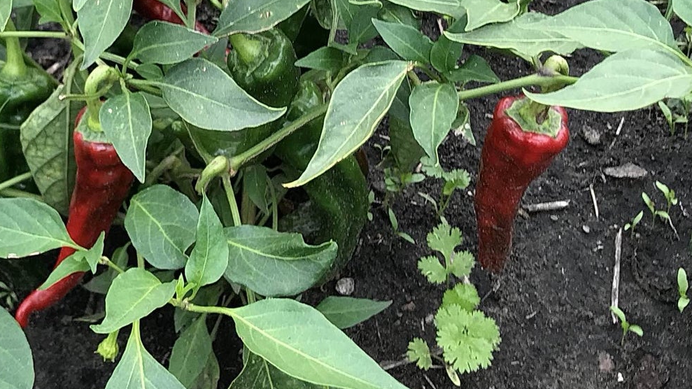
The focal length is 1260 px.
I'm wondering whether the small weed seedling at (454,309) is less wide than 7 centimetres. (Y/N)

Y.

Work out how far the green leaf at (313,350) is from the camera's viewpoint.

54.3 centimetres.

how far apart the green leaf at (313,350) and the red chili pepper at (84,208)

19.6 centimetres.

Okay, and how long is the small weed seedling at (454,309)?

10.0 centimetres.

